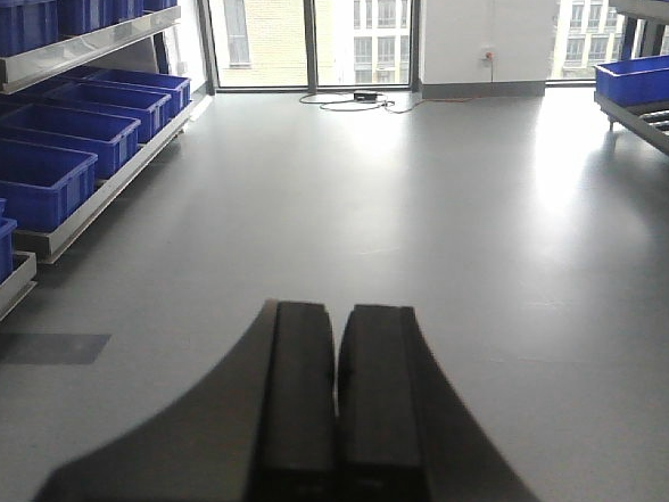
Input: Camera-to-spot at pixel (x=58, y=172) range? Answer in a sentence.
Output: The depth at the spot at pixel (x=58, y=172) is 1.98 metres.
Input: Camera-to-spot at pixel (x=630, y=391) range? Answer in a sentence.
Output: The depth at the spot at pixel (x=630, y=391) is 1.39 metres.
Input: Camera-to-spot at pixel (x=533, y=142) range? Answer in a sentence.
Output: The depth at the spot at pixel (x=533, y=142) is 3.00 metres.
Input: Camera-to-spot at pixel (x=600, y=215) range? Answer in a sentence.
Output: The depth at the spot at pixel (x=600, y=215) is 2.22 metres.
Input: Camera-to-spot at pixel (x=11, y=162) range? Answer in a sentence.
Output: The depth at the spot at pixel (x=11, y=162) is 1.99 metres.
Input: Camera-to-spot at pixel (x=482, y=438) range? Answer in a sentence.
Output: The depth at the spot at pixel (x=482, y=438) is 0.09 metres.
